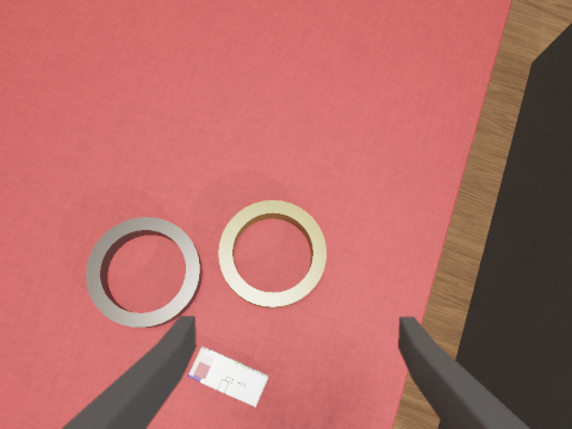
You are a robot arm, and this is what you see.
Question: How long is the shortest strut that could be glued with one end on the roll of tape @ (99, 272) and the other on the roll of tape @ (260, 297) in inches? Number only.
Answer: 0.7

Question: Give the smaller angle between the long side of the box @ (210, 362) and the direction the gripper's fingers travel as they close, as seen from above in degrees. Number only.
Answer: 23

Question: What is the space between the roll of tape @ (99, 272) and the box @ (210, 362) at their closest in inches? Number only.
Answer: 1.4

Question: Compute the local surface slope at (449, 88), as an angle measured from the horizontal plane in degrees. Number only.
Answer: 0

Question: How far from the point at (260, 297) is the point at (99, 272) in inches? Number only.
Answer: 5.8

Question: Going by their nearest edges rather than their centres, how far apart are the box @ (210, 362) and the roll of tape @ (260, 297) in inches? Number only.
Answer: 2.1

